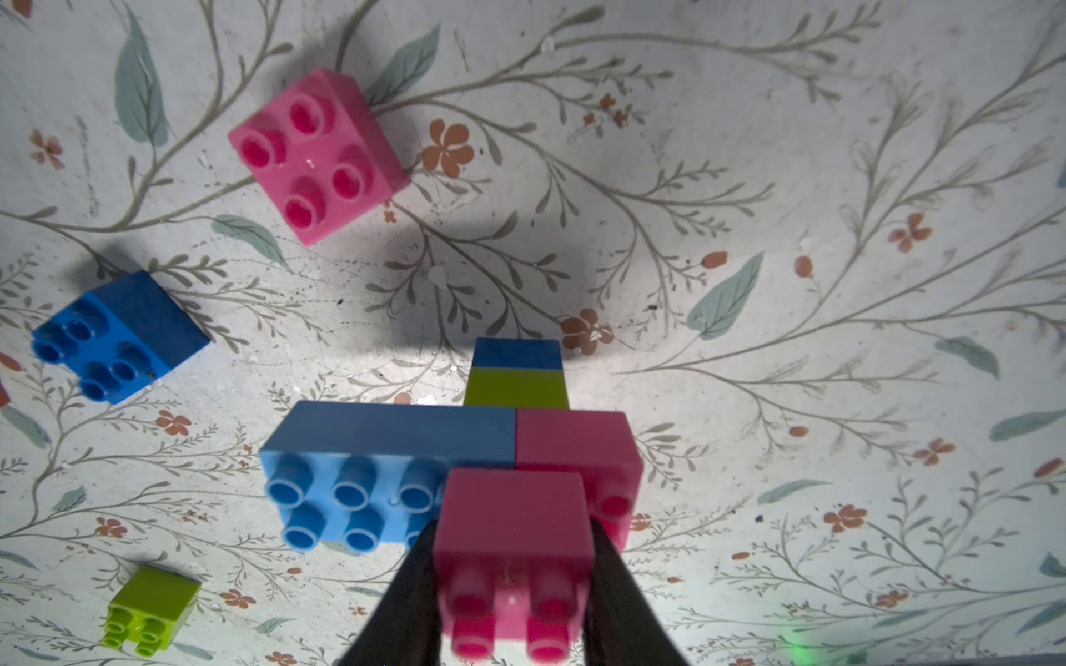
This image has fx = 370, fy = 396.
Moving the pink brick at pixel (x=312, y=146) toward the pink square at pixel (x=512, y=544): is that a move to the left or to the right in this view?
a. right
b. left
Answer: a. right
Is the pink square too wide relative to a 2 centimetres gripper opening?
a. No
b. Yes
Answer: b. Yes
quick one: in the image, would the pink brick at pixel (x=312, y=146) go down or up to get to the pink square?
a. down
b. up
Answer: a. down
